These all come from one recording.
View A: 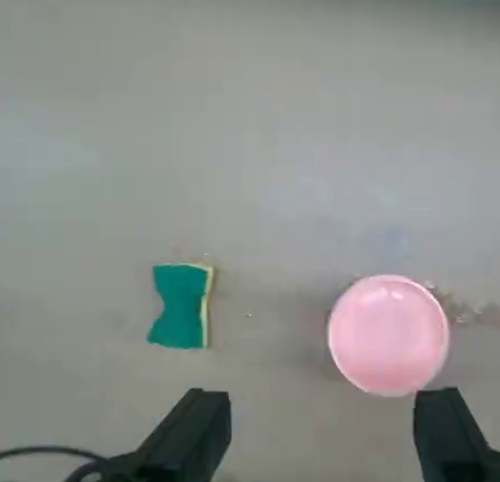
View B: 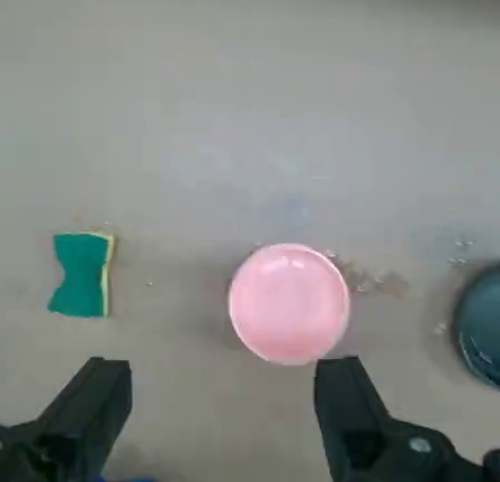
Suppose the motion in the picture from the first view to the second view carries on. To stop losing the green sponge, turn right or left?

left

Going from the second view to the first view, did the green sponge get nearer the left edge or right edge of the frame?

right edge

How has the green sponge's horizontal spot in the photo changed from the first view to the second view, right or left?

left

